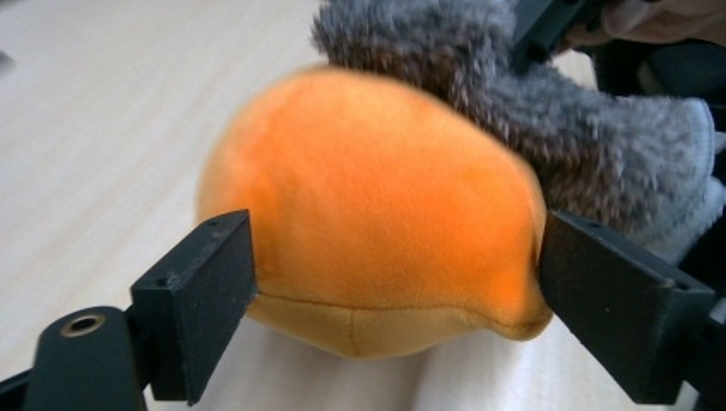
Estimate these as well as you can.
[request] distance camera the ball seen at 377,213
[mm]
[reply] 89 millimeters
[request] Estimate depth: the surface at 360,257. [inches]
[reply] 3.6 inches
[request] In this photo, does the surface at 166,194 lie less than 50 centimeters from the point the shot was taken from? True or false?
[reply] true
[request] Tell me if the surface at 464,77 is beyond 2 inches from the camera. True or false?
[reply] true
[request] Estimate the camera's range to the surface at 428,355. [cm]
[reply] 17.6 centimeters
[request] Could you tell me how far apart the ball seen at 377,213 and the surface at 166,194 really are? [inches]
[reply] 7.4 inches
